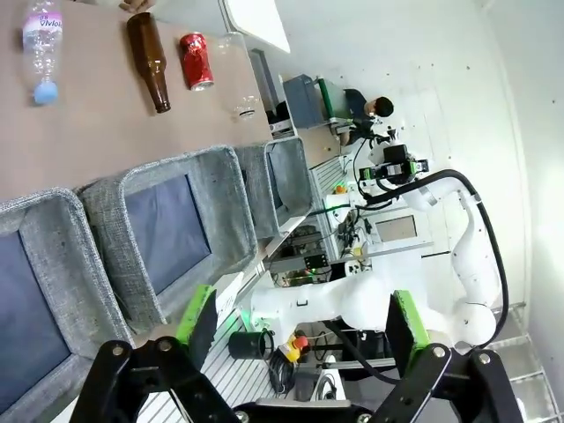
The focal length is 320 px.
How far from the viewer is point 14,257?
0.860 ft

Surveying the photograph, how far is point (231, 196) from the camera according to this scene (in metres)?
0.58

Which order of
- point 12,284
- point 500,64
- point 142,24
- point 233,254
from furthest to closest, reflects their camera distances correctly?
point 500,64
point 233,254
point 142,24
point 12,284

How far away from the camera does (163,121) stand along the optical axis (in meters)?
0.54

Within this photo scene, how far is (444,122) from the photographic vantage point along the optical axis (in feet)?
11.20

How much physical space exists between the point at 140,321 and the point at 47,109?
1.005 feet

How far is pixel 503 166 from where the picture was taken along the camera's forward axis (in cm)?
334.5

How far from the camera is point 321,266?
2.46 m

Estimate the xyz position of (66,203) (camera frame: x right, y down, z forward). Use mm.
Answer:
(-203, -12, 253)

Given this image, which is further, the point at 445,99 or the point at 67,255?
the point at 445,99

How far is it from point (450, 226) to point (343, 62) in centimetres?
244.7

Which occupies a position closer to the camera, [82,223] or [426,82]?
[82,223]

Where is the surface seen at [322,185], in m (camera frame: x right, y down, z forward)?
(0.271, -0.208, 2.142)

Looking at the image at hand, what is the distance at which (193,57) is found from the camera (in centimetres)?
60.6

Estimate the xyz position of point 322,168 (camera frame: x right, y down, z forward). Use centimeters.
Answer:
(28.2, -33.4, 222.2)

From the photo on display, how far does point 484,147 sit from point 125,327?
4.18 metres

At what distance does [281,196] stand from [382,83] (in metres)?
3.18

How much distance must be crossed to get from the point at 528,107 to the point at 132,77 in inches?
161.68

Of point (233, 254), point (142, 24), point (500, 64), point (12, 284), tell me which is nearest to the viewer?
point (12, 284)

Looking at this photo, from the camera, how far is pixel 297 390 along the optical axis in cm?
108.6

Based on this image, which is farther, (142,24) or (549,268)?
(549,268)

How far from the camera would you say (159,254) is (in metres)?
0.48

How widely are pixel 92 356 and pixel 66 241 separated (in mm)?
149
